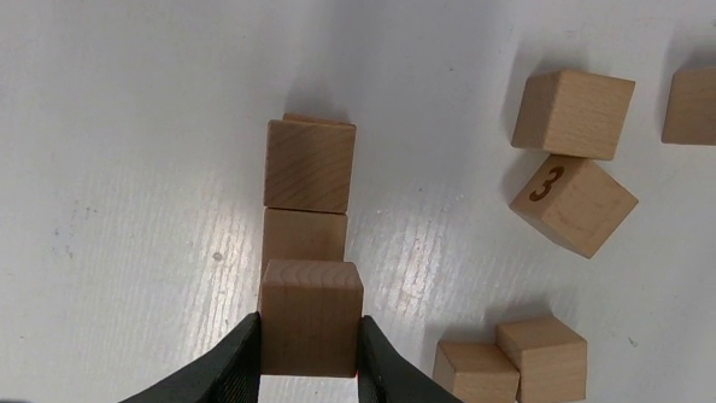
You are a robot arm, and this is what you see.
If the robot kept only the right half of the image, would the plain cube @ (476, 372) still be visible? yes
If horizontal pixel positions are counted from the image's right edge, is the block @ (573, 112)'s value larger or smaller than the gripper's? smaller
If the gripper's shell got scuffed by the tan cube @ (549, 354), which side, right or left in the camera's view, would the scuff least likely be on? left
